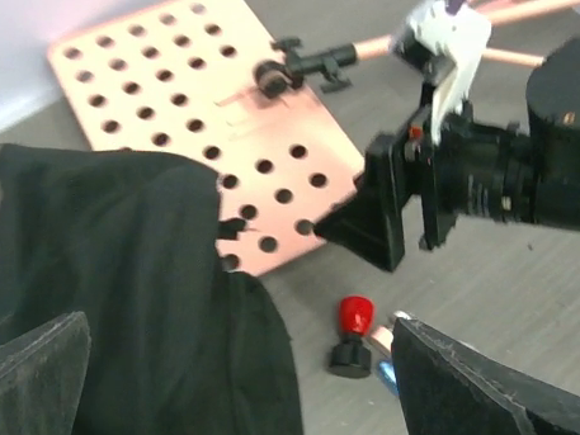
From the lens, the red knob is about 54.4 cm away.
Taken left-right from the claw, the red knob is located 11.3 cm to the right.
